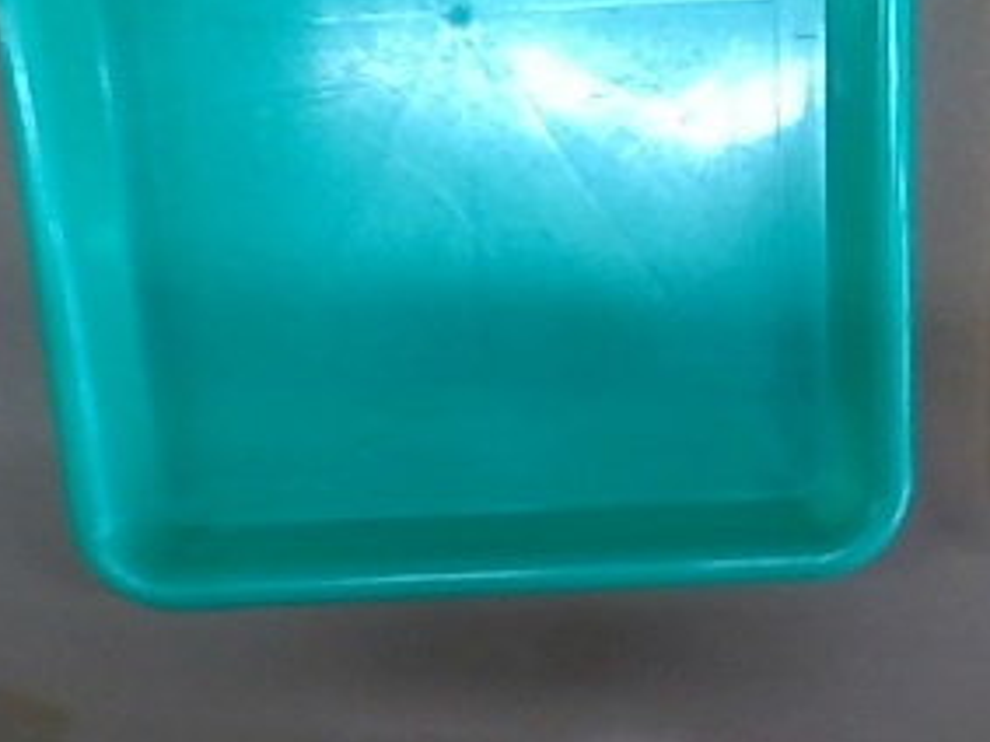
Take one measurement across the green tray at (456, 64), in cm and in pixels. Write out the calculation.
True size ≈ 25.0 cm
Edge pixels: (19, 157), (907, 157)
Size in the image = 907 - 19 = 888 px
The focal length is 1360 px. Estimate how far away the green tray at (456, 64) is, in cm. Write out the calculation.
Distance = focal length * true size / size in the image = 1360 * 25.0 / 888 = 38.3 cm
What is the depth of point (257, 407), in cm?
41.9
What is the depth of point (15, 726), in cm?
44.8
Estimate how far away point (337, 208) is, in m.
0.40
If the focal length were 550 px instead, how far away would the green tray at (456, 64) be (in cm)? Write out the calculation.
Distance = focal length * true size / size in the image = 550 * 25.0 / 888 = 15.5 cm
